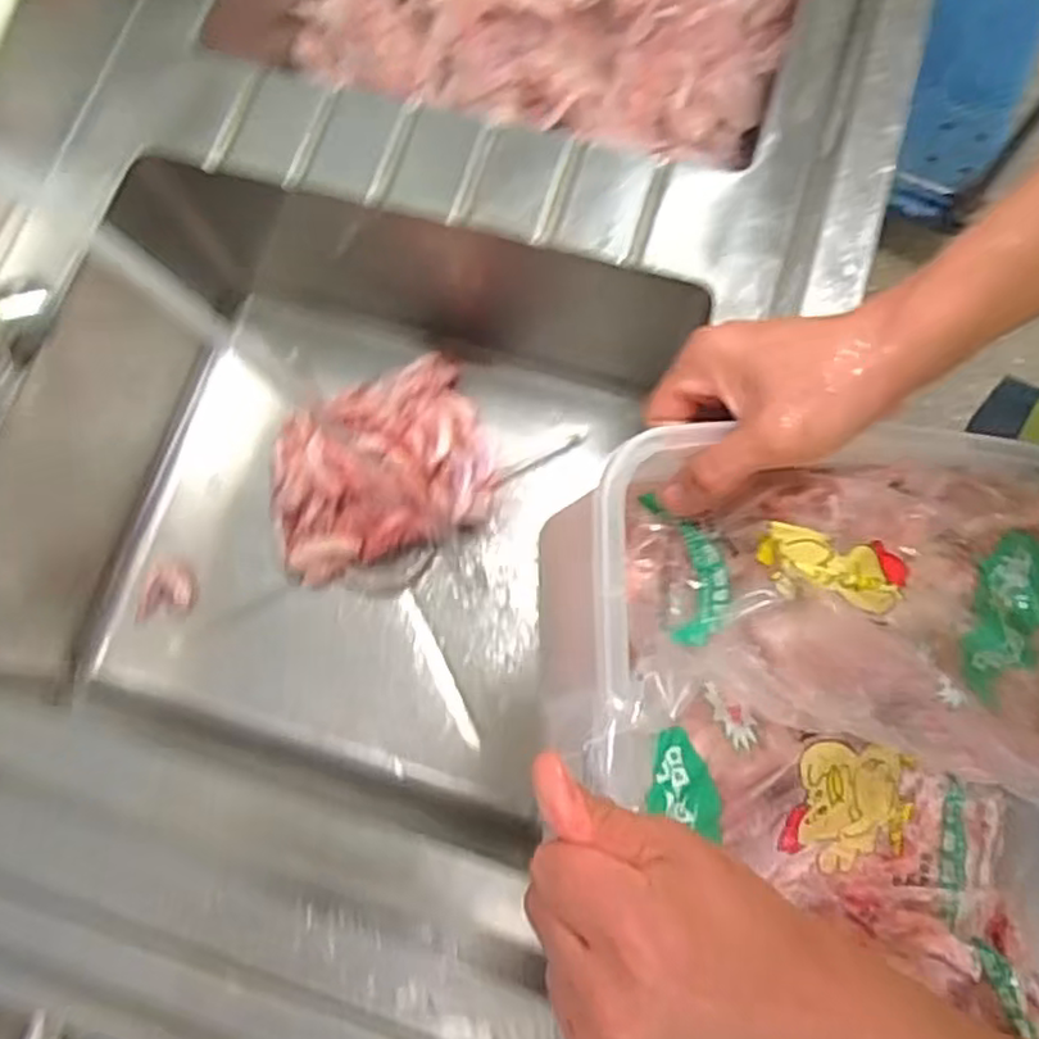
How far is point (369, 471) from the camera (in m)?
0.785
